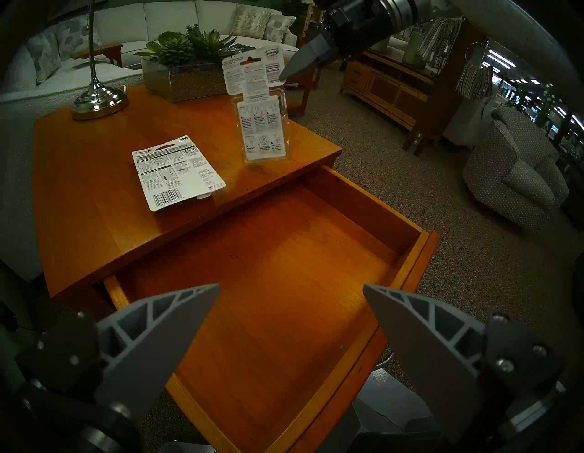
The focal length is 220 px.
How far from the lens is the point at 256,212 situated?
459mm

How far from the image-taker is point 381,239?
46.8 centimetres

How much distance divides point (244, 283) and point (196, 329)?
259mm

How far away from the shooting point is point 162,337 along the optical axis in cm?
7.2

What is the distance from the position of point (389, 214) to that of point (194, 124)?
452mm

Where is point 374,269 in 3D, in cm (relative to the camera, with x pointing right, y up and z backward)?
(15.9, -7.9, -41.7)

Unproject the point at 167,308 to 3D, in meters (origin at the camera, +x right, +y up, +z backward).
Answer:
(-0.049, -0.032, -0.082)

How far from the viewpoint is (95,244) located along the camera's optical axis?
8.95 inches

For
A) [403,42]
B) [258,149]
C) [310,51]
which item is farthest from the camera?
[403,42]

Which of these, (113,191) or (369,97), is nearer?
(113,191)

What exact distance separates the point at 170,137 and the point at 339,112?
8.343 ft

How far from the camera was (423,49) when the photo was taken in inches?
59.75

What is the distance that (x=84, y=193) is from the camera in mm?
272

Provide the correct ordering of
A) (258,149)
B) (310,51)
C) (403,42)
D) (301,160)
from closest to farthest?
(310,51) → (258,149) → (301,160) → (403,42)

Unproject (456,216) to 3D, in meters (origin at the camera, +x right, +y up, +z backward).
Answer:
(1.243, 0.086, -1.545)

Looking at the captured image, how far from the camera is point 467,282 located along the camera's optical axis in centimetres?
112.3

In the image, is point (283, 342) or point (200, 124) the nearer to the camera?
point (283, 342)

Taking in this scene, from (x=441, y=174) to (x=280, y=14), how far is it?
2.952 metres

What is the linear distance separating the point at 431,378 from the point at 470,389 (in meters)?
0.017

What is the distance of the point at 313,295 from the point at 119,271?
0.306 meters

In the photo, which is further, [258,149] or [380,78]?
[380,78]

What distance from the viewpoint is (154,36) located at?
1907mm

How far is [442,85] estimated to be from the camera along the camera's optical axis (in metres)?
1.656
